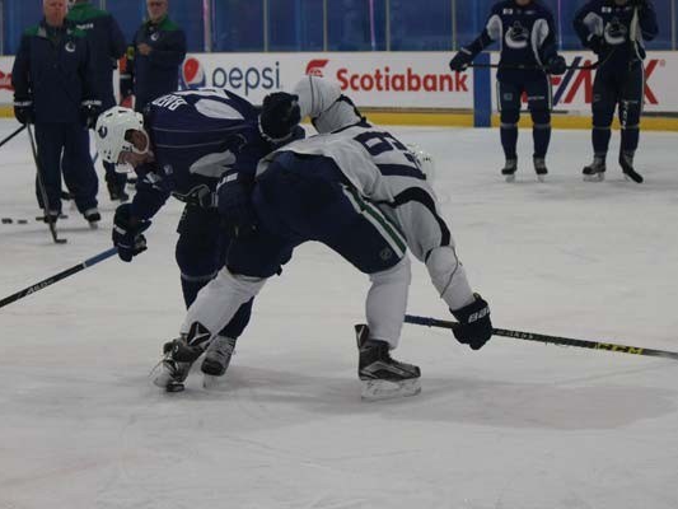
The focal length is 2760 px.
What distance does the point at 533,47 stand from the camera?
17.7 meters

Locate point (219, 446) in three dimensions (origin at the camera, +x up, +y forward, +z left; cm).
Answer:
(-45, 644, 28)

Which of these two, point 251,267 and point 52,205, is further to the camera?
point 52,205

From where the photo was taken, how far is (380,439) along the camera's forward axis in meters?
6.51

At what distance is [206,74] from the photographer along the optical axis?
101ft

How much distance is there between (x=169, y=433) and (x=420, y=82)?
20767mm

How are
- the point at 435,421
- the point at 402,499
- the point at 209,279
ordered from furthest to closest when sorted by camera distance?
1. the point at 209,279
2. the point at 435,421
3. the point at 402,499

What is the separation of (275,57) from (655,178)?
1192cm

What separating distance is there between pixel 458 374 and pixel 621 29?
991 centimetres

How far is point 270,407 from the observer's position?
285 inches

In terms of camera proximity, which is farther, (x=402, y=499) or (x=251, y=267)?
(x=251, y=267)

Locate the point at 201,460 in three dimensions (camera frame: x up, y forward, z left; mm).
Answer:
(-460, 6188, 308)

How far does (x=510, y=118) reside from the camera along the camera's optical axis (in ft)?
59.3

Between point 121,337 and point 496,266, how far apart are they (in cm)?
305

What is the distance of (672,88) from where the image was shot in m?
23.8

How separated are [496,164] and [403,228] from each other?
42.6 ft

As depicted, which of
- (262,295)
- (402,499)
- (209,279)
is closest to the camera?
(402,499)

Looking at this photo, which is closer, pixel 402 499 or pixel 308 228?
pixel 402 499

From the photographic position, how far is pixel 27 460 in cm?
625

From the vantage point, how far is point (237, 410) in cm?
718

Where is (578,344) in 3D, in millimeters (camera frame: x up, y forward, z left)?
(-251, 7726, -669)

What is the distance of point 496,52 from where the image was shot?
2655 centimetres

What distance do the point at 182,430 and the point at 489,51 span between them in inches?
795
